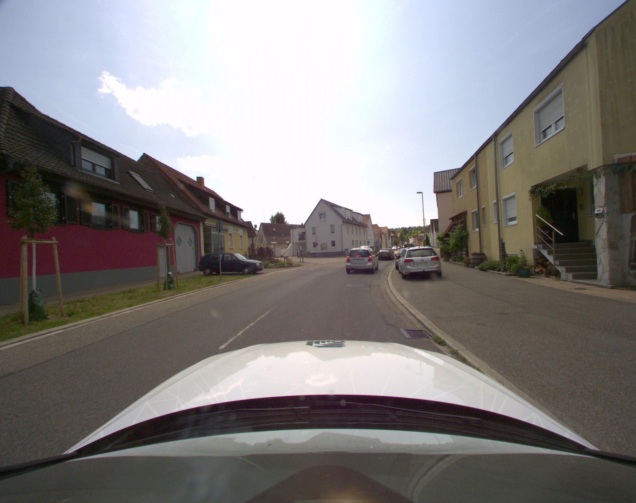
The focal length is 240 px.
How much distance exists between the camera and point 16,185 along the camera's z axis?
25.9 feet

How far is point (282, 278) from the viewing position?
12659 mm

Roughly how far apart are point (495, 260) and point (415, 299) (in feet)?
25.2

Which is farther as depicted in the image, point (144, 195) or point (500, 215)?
point (144, 195)

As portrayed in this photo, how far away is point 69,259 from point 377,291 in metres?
12.1

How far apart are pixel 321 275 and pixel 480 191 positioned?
10800 mm

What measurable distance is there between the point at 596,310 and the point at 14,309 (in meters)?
13.9

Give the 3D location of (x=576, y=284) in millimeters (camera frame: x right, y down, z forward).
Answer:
(7618, 1019, 7150)

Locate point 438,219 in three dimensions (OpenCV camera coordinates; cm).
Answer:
(1220, -321, 2500)

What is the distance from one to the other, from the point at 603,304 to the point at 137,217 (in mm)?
18468

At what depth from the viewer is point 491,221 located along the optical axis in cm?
1304

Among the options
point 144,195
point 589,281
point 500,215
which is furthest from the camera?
point 144,195

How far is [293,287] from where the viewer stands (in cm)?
982

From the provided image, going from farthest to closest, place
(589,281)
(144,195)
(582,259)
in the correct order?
1. (144,195)
2. (582,259)
3. (589,281)

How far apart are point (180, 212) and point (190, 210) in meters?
2.04

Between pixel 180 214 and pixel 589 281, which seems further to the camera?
pixel 180 214

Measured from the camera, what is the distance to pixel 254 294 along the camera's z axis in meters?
8.24

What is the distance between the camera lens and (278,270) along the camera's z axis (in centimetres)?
1798

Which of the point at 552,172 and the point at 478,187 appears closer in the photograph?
the point at 552,172

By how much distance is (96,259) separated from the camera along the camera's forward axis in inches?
419

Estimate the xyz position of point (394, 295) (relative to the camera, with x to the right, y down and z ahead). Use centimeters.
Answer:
(237, 148, 785)

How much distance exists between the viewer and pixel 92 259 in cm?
1050

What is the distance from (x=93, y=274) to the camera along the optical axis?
10468mm
